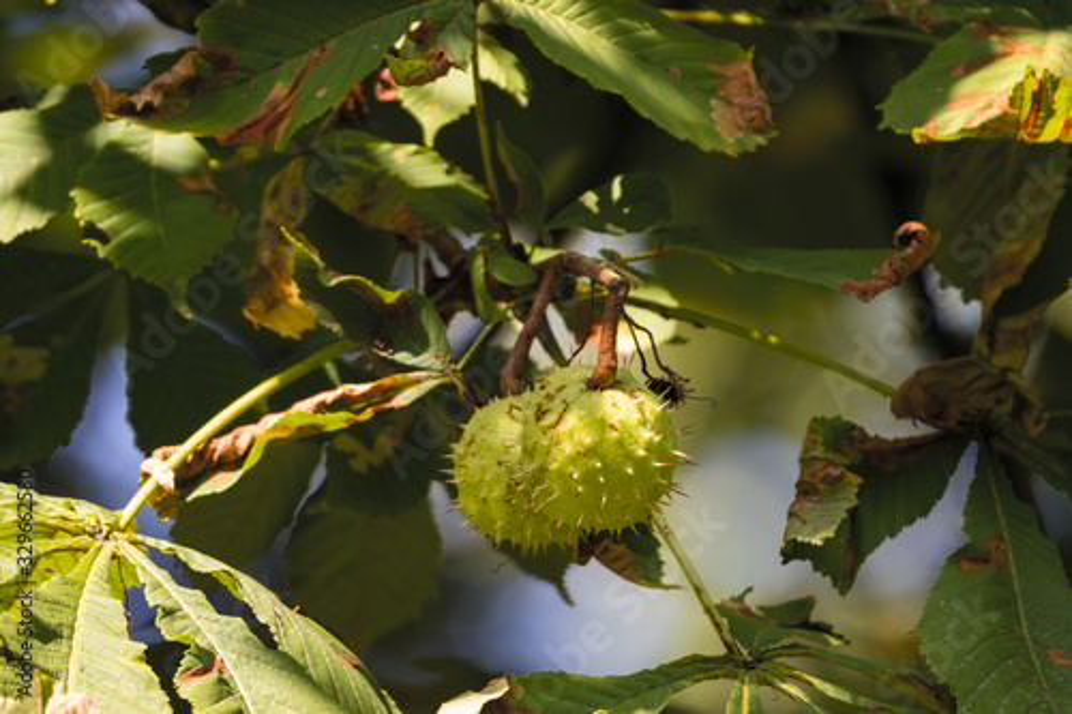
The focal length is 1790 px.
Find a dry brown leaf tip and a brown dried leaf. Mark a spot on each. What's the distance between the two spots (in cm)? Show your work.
Dry brown leaf tip: at (897, 262), depth ≈ 43.4 cm
Brown dried leaf: at (249, 434), depth ≈ 42.3 cm
Gap across the image ≈ 16.1 cm
Depth gap = 43.4 − 42.3 = 1.1 cm
Straight-line distance = √(gap across the image² + depth gap²) = √(16.1² + 1.1²) = 16.1 cm
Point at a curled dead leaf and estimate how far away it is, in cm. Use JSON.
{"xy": [279, 258], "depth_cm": 45.9}
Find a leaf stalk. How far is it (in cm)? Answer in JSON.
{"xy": [230, 417], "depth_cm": 43.7}
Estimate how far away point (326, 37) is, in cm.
42.7
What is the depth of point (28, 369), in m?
0.51
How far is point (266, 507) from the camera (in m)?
0.54
